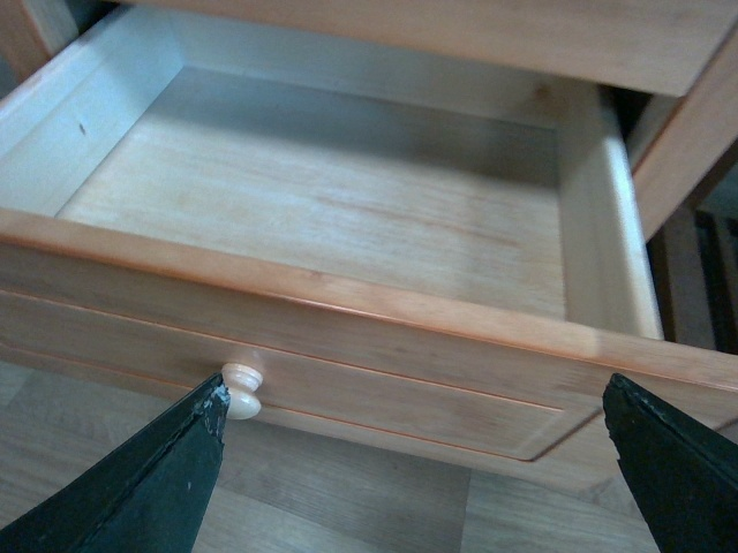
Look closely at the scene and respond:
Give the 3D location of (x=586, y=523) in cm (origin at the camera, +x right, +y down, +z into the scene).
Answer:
(23.1, 25.8, 48.5)

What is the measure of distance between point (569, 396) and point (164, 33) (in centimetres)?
39.8

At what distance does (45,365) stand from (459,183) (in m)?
0.294

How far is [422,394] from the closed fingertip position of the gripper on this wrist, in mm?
91

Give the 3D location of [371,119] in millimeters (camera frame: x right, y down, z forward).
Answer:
(2, -135, 379)

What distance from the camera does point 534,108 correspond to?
37.1 centimetres

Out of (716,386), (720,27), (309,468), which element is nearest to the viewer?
(716,386)

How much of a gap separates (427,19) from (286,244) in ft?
0.505

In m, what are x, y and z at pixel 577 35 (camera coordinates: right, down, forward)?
(0.099, -0.118, 0.217)

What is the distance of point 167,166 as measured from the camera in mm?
335

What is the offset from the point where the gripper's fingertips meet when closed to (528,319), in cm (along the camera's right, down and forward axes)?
(4.4, -1.0, 4.9)

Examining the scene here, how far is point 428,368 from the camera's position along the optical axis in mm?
168

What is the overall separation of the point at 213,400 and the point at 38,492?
543mm

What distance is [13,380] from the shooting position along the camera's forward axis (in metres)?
0.545

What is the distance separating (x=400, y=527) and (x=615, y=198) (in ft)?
1.281

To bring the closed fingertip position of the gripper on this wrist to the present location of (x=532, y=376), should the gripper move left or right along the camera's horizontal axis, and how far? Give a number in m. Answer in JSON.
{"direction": "right", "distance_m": 0.048}

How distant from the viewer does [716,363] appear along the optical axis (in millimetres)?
144

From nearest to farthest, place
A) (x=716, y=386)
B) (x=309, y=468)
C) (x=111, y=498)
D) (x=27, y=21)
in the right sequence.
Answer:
(x=111, y=498)
(x=716, y=386)
(x=27, y=21)
(x=309, y=468)

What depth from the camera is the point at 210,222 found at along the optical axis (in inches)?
12.09

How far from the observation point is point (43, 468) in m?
0.494

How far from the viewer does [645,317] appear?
19.8 centimetres

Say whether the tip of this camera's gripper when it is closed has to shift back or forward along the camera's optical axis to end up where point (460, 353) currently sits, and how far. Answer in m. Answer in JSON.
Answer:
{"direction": "forward", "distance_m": 0.054}

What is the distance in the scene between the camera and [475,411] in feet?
0.624

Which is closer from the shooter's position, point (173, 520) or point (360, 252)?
point (173, 520)

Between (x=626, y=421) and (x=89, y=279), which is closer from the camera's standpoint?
(x=626, y=421)

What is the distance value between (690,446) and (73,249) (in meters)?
0.177

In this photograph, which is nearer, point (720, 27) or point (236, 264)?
point (236, 264)
